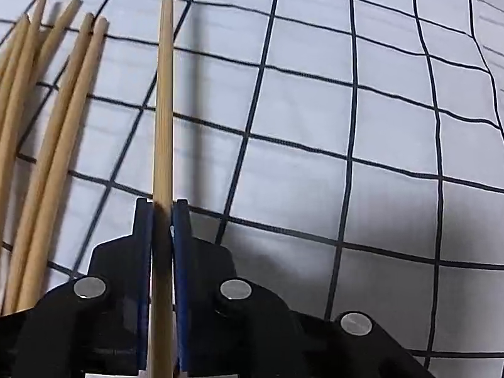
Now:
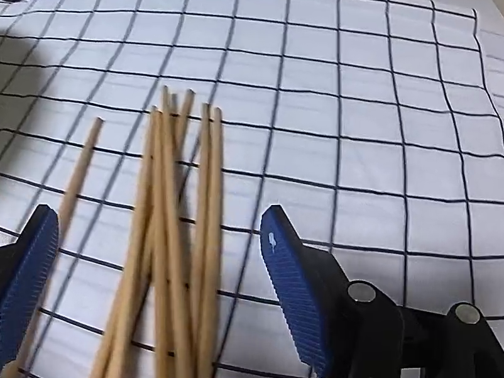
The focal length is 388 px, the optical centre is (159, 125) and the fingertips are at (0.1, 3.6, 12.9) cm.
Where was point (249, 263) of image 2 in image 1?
[97, 228]
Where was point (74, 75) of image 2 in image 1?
out of view
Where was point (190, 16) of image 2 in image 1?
out of view
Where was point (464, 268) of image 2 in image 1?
[425, 274]
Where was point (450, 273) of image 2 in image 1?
[403, 279]
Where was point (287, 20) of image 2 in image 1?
out of view
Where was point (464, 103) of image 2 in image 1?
[444, 48]
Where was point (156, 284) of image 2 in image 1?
out of view
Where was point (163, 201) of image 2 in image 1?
out of view
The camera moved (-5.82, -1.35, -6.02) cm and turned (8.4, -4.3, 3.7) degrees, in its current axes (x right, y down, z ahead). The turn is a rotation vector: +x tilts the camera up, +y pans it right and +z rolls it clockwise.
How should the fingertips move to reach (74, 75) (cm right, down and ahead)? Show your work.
Match in image 1: out of view, so can't triangulate
Depth ≈ 32.4 cm
Right of the camera ≈ -7.3 cm
Down from the camera ≈ -4.2 cm
From the fingertips = (right, down, depth) - fingertips = (-7.3, -4.2, 32.4) - (0.1, 3.6, 12.9) = (-7.4, -7.8, 19.5) cm
Between the fingers? no
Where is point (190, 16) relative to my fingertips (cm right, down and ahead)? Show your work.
Match in image 1: out of view, so can't triangulate
Depth ≈ 34.2 cm
Right of the camera ≈ 2.8 cm
Down from the camera ≈ -9.9 cm
From the fingertips = (right, down, depth) - fingertips = (2.8, -9.9, 34.2) - (0.1, 3.6, 12.9) = (2.7, -13.5, 21.3) cm
Between the fingers? no
